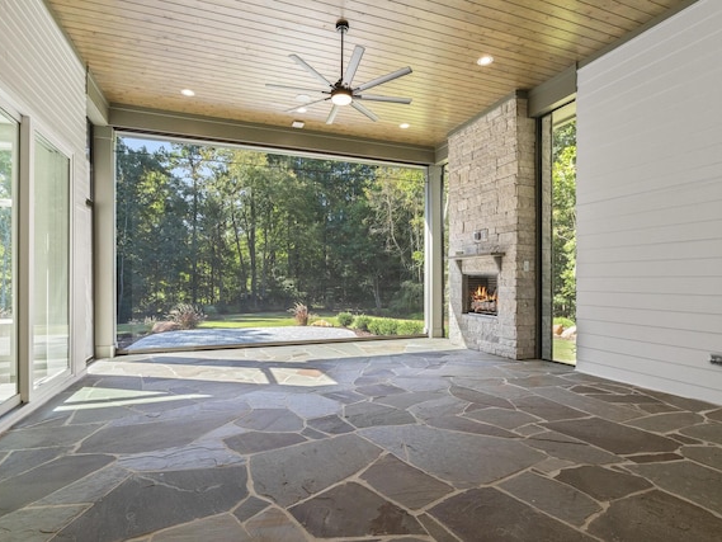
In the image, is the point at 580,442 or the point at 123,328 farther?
the point at 123,328

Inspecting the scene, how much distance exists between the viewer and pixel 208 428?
2.92 m

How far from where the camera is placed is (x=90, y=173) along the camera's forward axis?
5470mm

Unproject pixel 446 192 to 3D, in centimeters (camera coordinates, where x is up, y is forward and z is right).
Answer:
(148, 772, 159)

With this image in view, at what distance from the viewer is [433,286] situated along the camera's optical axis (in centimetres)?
764

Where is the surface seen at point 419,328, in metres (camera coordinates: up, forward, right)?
(-1.09, 7.79, 1.10)

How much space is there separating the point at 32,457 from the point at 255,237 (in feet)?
15.9

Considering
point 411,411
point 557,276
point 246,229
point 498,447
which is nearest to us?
point 498,447

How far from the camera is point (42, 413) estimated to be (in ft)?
10.6

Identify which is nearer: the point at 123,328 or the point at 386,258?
the point at 123,328

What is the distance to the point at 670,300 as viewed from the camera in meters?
3.92

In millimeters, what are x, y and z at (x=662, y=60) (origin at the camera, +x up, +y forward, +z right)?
(2030, 4018, 2904)

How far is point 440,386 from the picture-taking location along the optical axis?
416cm

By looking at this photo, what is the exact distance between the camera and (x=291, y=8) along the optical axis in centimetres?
364

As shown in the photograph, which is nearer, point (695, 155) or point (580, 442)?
point (580, 442)

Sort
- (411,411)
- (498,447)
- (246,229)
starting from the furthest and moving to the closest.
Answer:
(246,229), (411,411), (498,447)

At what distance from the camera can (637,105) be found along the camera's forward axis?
424 centimetres

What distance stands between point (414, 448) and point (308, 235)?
5.24 metres

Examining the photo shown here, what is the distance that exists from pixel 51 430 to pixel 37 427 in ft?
0.58

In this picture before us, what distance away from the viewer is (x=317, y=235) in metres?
7.45

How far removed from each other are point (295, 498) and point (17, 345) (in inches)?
109

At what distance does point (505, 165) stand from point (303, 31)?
321 centimetres

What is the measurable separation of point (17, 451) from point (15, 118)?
2536 mm
